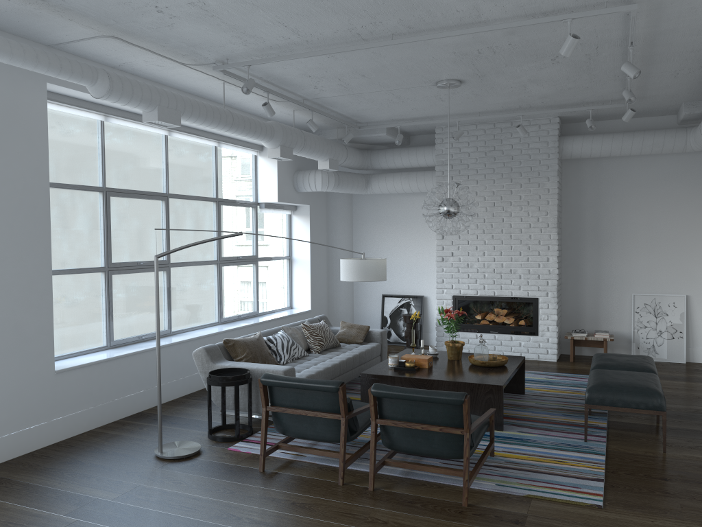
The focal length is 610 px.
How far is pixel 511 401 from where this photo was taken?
6.08 meters

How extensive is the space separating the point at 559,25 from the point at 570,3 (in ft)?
1.42

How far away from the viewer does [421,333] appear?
926cm

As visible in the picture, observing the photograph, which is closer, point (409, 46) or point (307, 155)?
point (409, 46)

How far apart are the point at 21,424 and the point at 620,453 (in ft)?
15.2

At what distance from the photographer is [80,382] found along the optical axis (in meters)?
5.23

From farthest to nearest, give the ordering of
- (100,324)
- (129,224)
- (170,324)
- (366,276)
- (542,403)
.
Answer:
(129,224) > (100,324) > (170,324) > (542,403) > (366,276)

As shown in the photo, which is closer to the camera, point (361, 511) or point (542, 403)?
point (361, 511)

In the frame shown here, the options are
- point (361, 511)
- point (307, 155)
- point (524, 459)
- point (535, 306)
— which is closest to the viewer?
point (361, 511)

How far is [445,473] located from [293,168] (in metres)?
5.57

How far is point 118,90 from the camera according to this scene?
15.3 ft

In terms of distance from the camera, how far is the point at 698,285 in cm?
788

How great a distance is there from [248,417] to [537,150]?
5201mm

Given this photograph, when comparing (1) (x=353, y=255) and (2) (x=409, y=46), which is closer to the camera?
(2) (x=409, y=46)

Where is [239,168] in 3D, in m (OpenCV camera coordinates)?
(-7.61, -6.49, 41.53)

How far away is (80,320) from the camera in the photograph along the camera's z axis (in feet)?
63.3

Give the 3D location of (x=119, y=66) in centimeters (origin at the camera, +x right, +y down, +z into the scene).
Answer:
(-209, -178, 548)

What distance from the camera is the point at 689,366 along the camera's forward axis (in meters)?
7.69

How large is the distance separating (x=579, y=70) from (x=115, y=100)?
416 centimetres

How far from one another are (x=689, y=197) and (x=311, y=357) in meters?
5.35

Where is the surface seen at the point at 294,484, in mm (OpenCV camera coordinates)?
(-381, 1490, 4096)

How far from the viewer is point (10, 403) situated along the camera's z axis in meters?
4.63

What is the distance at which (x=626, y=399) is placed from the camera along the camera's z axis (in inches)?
186
